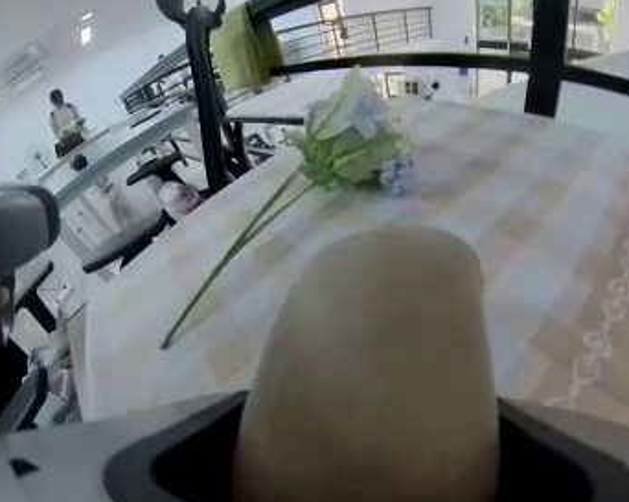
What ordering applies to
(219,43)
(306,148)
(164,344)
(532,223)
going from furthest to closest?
(219,43), (306,148), (164,344), (532,223)

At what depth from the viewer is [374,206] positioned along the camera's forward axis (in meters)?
0.246

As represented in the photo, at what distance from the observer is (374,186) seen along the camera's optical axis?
0.879ft

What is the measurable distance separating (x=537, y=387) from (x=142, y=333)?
29.0 centimetres

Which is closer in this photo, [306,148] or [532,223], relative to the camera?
[532,223]

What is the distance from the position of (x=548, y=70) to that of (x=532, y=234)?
39.4cm

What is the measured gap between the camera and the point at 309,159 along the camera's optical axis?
26.0 centimetres

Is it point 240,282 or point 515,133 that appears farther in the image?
point 515,133

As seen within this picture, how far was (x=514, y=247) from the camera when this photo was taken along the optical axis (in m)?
0.168

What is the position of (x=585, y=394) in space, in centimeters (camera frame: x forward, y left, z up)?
(9.0, -13.6, -7.5)

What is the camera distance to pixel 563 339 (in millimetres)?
114

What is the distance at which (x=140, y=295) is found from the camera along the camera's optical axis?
0.264m

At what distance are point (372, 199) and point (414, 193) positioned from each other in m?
0.040

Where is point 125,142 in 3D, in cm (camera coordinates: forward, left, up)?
(104.7, 79.5, 44.7)

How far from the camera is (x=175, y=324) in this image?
215 mm

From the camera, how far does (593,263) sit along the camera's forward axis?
0.134 m

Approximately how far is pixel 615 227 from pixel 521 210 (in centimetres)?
8.4

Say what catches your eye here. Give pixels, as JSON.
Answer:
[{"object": "glasses case", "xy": [365, 453]}]
